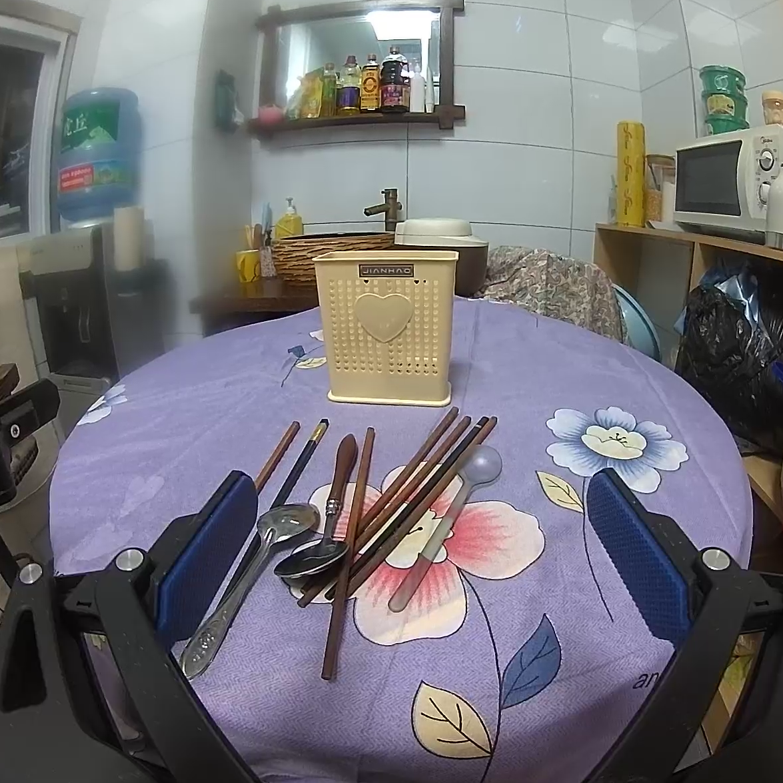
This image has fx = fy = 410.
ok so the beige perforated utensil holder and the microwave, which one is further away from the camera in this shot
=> Of the beige perforated utensil holder and the microwave, the one sitting further away is the microwave.
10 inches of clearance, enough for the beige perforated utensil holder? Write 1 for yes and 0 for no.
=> 1
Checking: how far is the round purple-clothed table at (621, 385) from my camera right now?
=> The camera sees the round purple-clothed table at a depth of 18.2 inches.
